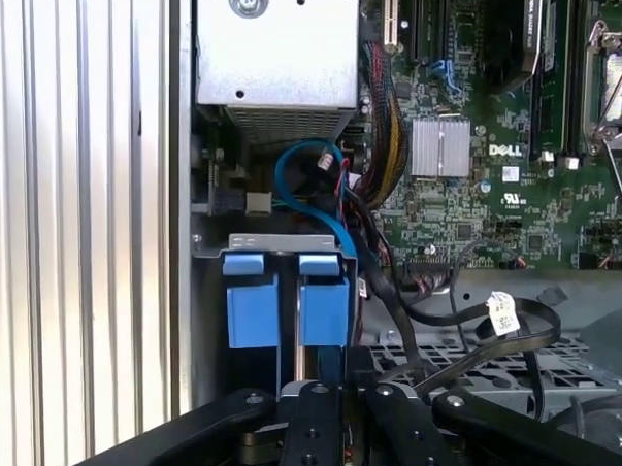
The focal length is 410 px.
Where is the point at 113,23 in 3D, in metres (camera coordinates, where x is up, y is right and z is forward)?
(0.164, -0.154, 0.316)

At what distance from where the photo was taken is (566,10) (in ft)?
0.928

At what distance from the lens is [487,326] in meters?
0.291

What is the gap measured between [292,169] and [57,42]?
0.227 m

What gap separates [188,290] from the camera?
0.157 metres

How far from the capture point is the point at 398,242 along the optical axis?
0.311 metres

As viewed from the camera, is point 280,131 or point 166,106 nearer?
point 280,131

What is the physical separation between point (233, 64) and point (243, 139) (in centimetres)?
5.9

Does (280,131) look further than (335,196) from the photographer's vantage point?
No

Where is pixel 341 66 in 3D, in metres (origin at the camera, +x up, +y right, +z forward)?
(0.065, 0.012, 0.159)

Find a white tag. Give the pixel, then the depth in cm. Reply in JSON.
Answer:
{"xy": [501, 313], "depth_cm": 20.6}

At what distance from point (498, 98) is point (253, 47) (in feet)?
0.742

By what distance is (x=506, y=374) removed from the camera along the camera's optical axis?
0.868 feet

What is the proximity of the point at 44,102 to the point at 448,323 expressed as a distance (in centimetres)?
35.2

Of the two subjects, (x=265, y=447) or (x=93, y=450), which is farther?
(x=93, y=450)

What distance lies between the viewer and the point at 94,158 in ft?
1.044

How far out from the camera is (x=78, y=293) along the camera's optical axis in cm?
32.1

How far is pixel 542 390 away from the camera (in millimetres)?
236
